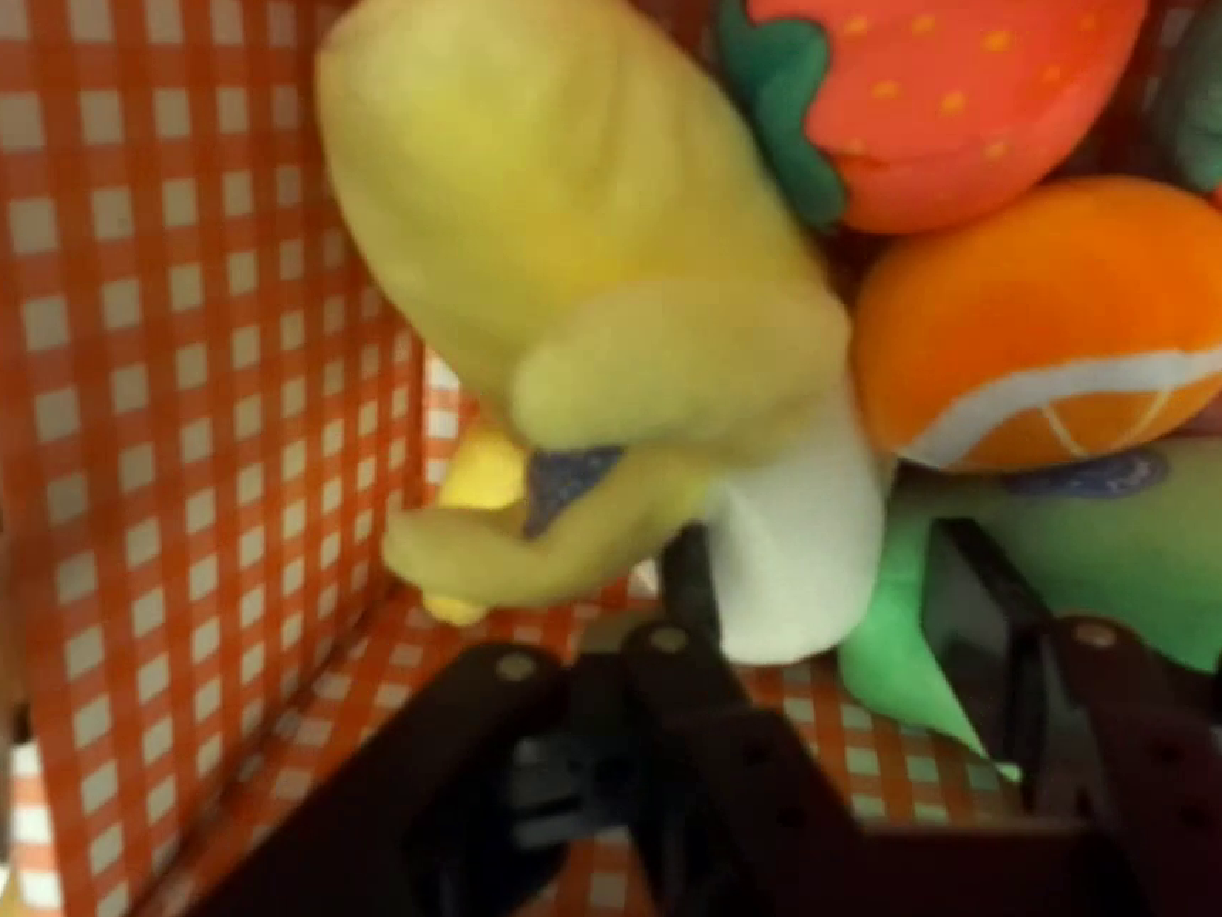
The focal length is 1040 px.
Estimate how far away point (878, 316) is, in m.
0.147
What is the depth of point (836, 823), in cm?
8.8
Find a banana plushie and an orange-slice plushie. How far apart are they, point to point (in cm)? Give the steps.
Banana plushie: at (588, 250), depth ≈ 12.3 cm
Orange-slice plushie: at (1062, 322), depth ≈ 13.7 cm
Offset across the image ≈ 6.2 cm
Depth offset = 13.7 - 12.3 = 1.4 cm
Distance = √(offset across the image² + depth offset²) = √(6.2² + 1.4²) = 6.4 cm
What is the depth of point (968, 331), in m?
0.139
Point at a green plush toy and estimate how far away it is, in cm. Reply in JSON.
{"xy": [1175, 539], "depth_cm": 15.2}
